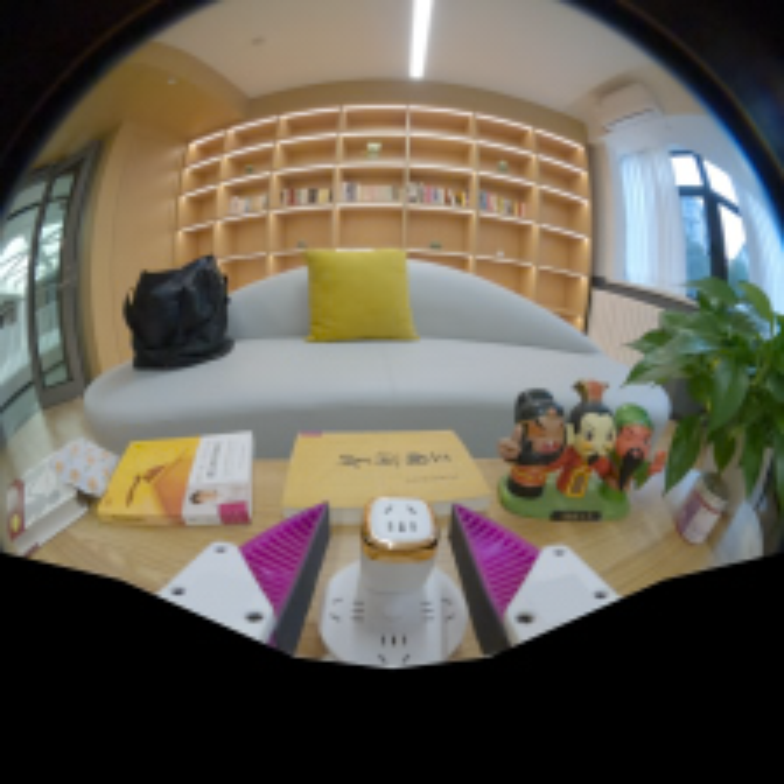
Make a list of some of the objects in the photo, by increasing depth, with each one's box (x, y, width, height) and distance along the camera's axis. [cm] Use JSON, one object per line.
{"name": "colorful figurine", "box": [606, 402, 59, 92], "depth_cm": 24.2}
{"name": "colorful figurine", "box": [556, 382, 60, 115], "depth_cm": 25.2}
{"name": "colorful figurine", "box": [497, 388, 70, 109], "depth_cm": 25.8}
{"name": "yellow book", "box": [98, 430, 154, 95], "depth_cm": 26.2}
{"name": "yellow book", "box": [284, 430, 206, 95], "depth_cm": 30.5}
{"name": "black bag", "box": [122, 256, 112, 112], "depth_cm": 69.2}
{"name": "yellow pillow", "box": [304, 248, 116, 95], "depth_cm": 105.0}
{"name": "gray sofa", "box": [84, 259, 584, 199], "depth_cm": 112.3}
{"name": "wooden bookshelf", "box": [175, 105, 417, 224], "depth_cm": 219.3}

